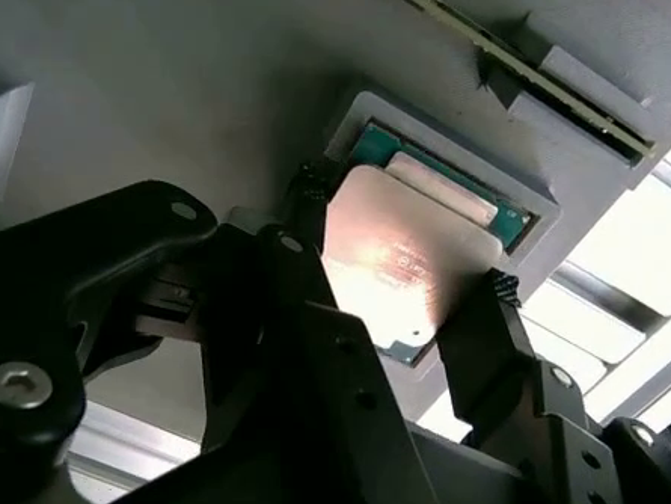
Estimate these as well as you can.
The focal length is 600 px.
the point at column 640, row 450 camera depth ... 10.1 cm
farther target (the cpu at column 398, row 260, the point at column 441, row 417) ... the point at column 441, row 417
range the cpu at column 398, row 260 to the point at column 169, row 76 ... 6.9 cm
camera-to-point at column 425, row 35 distance ... 13.8 cm
